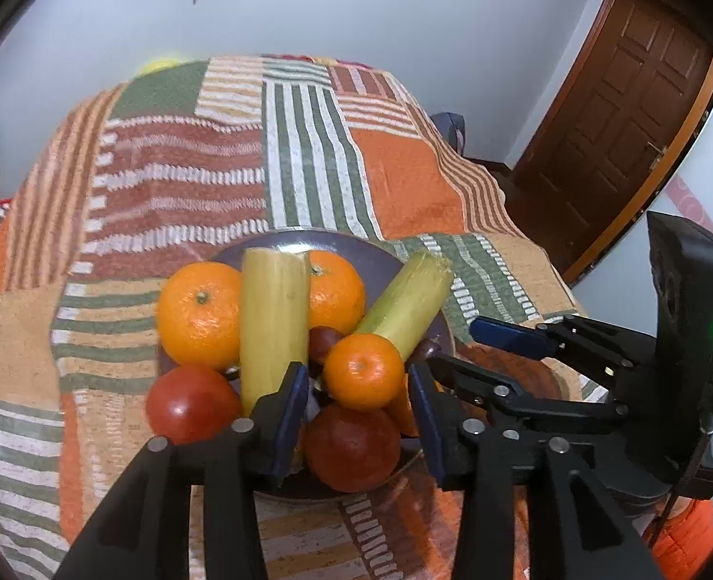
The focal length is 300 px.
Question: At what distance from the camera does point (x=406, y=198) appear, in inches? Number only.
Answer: 11.9

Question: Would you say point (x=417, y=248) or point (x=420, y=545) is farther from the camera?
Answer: point (x=417, y=248)

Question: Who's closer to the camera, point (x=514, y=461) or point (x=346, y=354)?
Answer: point (x=514, y=461)

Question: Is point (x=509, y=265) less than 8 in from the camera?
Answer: No.

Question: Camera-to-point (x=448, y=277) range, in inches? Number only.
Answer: 7.3

